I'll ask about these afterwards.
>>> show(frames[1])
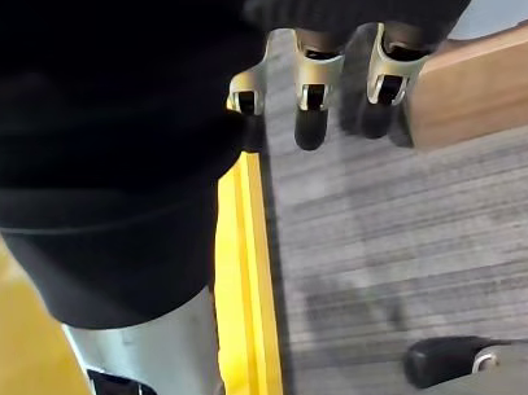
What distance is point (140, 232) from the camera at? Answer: 5.5 centimetres.
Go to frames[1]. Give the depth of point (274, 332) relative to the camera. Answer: 47.1 centimetres.
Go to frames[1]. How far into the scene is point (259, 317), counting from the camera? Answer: 44.8 centimetres.
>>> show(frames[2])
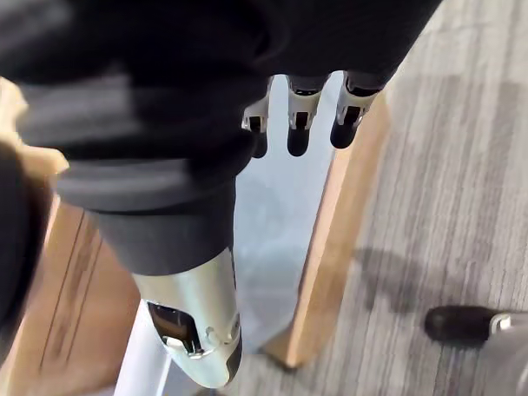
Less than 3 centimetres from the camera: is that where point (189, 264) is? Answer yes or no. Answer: No.
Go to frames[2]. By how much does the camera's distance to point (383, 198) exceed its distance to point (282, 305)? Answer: 20.1 centimetres.
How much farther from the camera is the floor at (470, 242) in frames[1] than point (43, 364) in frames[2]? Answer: 42.5 centimetres.
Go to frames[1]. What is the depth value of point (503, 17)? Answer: 44.3 centimetres.
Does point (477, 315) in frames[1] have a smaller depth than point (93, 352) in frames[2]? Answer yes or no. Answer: No.
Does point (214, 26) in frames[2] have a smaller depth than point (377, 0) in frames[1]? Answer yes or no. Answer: Yes.
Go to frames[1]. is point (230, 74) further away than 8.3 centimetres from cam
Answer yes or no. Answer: No.
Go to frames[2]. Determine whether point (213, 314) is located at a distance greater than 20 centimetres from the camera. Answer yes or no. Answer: No.
